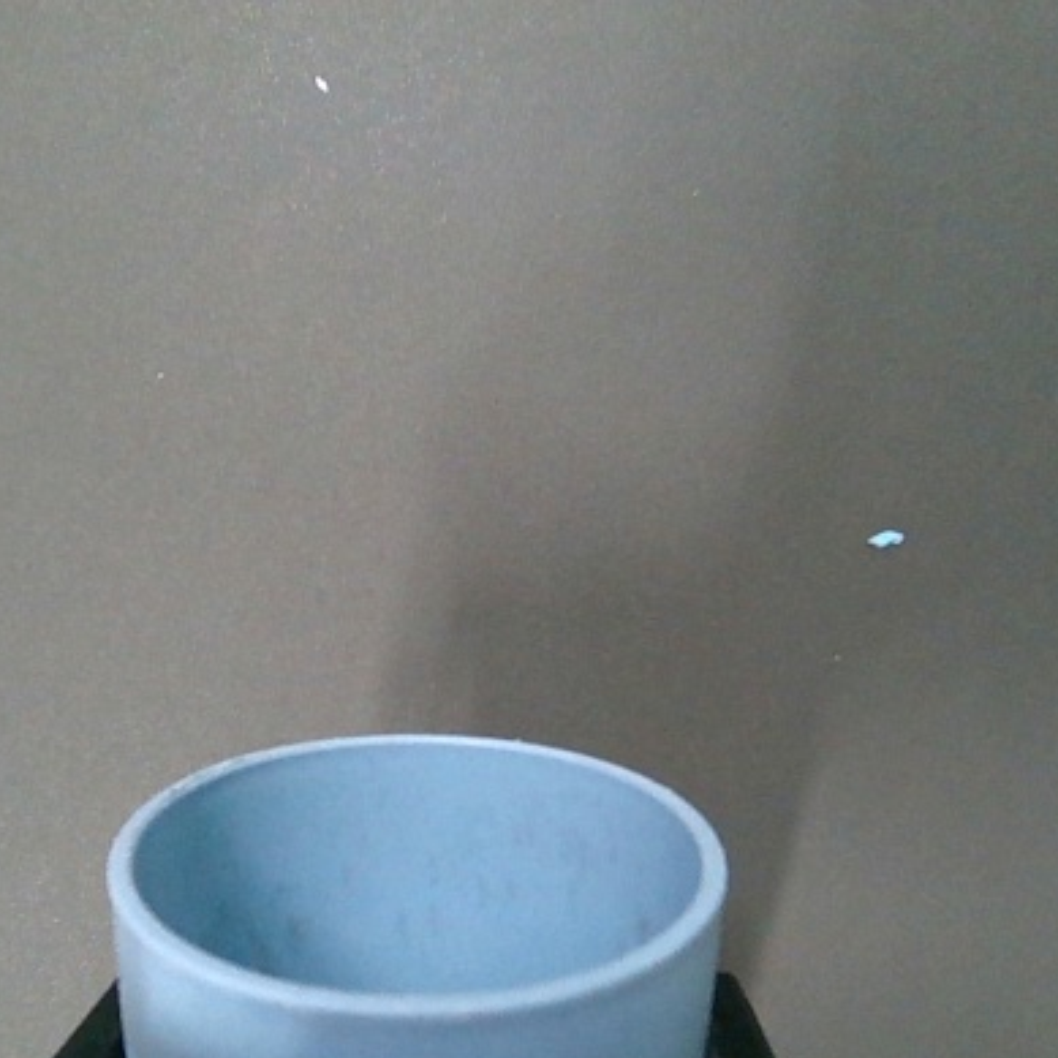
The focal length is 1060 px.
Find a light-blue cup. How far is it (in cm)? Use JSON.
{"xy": [417, 958], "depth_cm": 17.2}
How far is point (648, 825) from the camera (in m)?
0.148
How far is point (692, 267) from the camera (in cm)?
23.5
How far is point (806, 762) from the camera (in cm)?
24.2
